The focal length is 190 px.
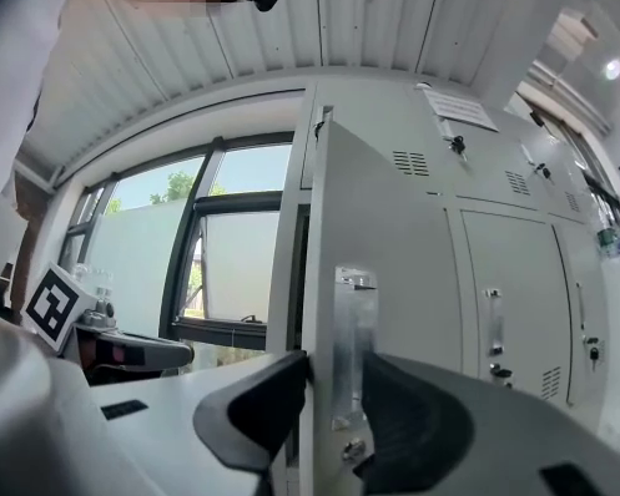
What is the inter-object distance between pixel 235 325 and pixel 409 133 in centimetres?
110.6

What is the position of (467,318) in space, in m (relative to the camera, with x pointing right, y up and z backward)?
(0.231, -0.103, -0.211)

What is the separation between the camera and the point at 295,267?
0.922 feet

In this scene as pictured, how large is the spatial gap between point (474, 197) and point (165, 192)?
2.072 metres

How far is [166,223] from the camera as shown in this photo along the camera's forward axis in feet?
4.436

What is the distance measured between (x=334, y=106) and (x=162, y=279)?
1483 mm

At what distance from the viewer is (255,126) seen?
1412 mm

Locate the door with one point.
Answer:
(398,254)

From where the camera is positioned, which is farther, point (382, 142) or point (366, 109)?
point (366, 109)

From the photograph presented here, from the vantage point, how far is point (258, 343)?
0.894m

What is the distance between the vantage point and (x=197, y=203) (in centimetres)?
124.8

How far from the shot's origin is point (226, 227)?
1.306m

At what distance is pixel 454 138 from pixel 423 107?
164mm

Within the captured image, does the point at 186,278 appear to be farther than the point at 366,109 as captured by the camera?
Yes

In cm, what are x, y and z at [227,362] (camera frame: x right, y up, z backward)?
(-52.6, -69.5, -102.1)

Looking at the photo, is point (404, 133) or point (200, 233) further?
point (200, 233)

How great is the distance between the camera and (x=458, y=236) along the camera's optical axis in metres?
0.257

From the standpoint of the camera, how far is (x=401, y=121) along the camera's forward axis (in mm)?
367
